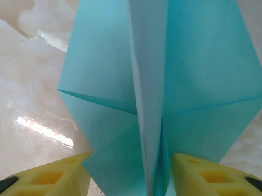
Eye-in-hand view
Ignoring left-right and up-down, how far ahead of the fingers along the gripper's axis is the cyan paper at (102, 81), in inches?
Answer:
0.6in.
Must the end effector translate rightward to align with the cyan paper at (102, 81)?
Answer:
No.
